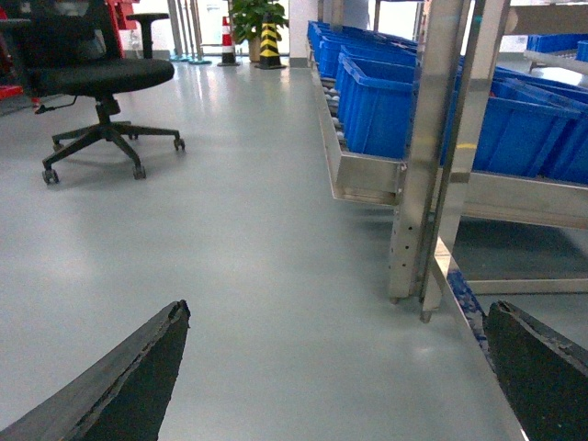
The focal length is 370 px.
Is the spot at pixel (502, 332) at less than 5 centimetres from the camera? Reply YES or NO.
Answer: NO.
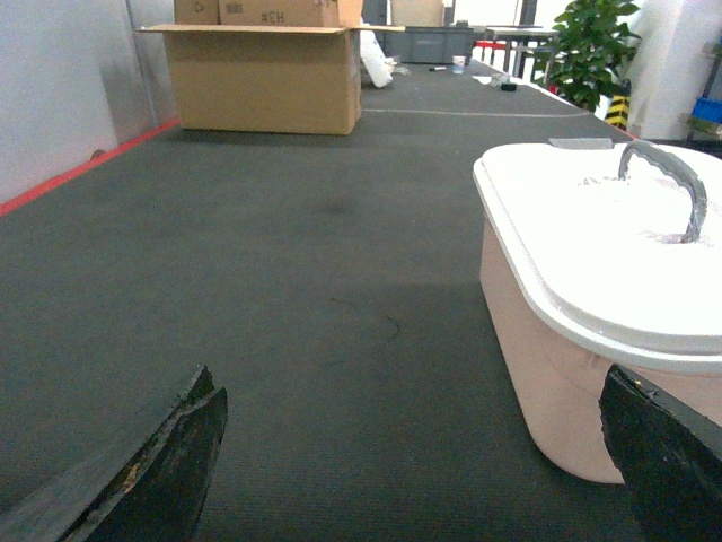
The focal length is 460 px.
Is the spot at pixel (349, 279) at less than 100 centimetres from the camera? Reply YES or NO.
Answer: YES.
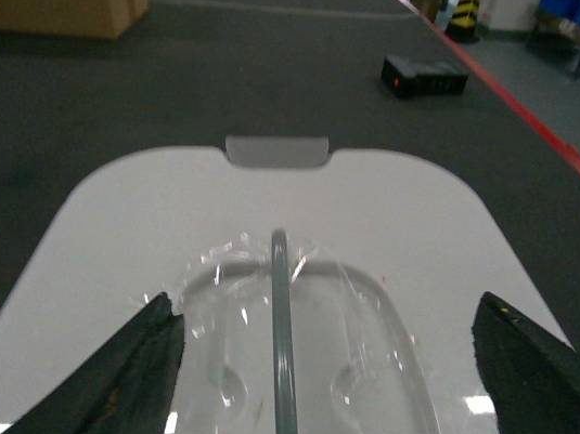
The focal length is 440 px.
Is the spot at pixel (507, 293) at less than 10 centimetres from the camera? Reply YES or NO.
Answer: NO.
